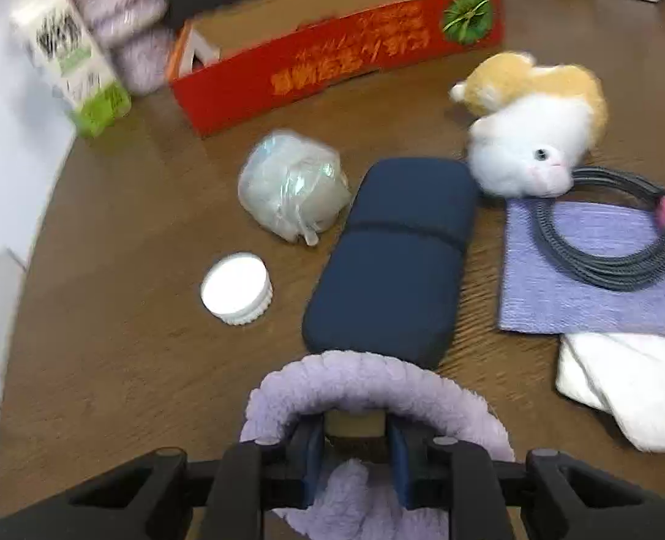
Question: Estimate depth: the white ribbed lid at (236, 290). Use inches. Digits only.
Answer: 10.3

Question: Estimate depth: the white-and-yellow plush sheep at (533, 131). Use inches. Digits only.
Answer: 9.2

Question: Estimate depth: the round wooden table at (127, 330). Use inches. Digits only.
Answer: 11.6

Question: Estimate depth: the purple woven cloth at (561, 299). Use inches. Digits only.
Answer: 8.2

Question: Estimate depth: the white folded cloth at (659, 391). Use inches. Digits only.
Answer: 6.2

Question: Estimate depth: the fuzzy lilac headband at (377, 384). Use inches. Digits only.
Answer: 5.0

